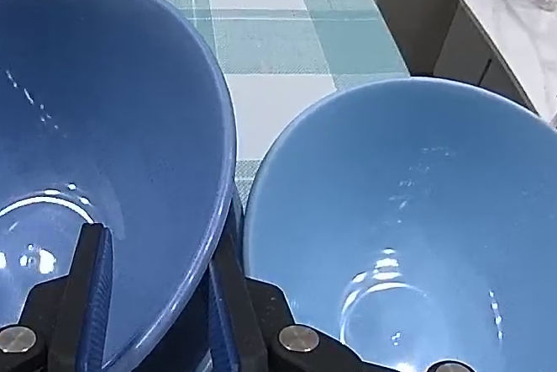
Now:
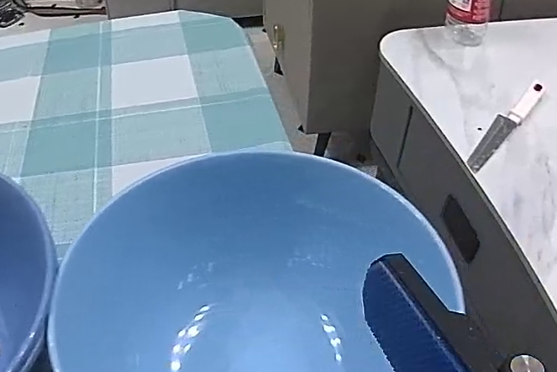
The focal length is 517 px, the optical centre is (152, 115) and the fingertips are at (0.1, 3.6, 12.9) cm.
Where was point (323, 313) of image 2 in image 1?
[485, 282]
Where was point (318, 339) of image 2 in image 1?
[476, 310]
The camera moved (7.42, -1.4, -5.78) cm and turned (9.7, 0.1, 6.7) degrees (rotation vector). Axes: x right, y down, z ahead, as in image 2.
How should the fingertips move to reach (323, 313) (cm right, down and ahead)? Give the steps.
Same point in image 1: (485, 282)
Lens distortion: too large to triangulate
Depth ≈ 23.7 cm
Right of the camera ≈ 8.6 cm
Down from the camera ≈ 10.0 cm
Offset = (right, down, depth) − fingertips = (8.6, 10.0, 23.7) − (0.1, 3.6, 12.9) = (8.5, 6.4, 10.8) cm
If I closed now, would that point be between the fingertips? no
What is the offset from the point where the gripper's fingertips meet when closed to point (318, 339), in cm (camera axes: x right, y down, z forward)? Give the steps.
Same point in image 1: (476, 310)
Lens distortion: too large to triangulate
Depth ≈ 23.2 cm
Right of the camera ≈ 8.4 cm
Down from the camera ≈ 11.2 cm
Offset = (right, down, depth) − fingertips = (8.4, 11.2, 23.2) − (0.1, 3.6, 12.9) = (8.3, 7.6, 10.3) cm
If I closed now, would that point be between the fingertips? no
